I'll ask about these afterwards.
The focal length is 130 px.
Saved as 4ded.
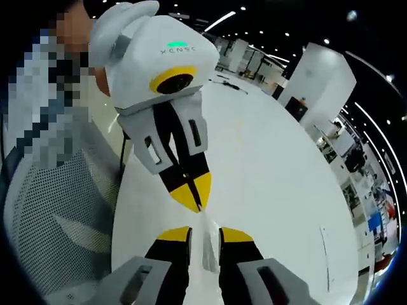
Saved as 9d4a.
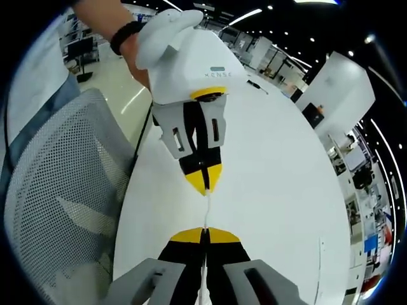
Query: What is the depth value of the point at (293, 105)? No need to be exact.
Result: 1084 mm.
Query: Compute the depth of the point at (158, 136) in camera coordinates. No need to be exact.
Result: 286 mm.
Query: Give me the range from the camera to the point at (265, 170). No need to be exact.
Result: 344 mm.
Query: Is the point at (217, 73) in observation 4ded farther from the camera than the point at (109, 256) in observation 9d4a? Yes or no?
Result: Yes.
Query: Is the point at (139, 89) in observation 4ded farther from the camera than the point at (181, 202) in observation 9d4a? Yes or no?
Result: No.
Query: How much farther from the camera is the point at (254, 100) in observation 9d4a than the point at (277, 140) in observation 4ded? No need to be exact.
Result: 84 mm.
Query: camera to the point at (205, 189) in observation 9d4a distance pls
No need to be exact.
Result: 176 mm.
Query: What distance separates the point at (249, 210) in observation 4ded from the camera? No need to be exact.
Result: 266 mm.
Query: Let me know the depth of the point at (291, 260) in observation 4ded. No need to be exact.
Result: 200 mm.
